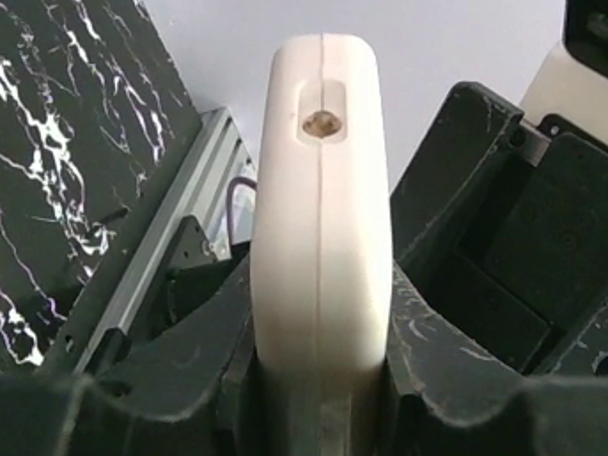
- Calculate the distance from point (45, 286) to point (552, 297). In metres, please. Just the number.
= 0.350
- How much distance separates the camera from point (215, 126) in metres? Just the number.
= 0.790
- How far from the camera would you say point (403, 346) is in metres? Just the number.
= 0.091
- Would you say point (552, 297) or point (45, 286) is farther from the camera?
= point (45, 286)
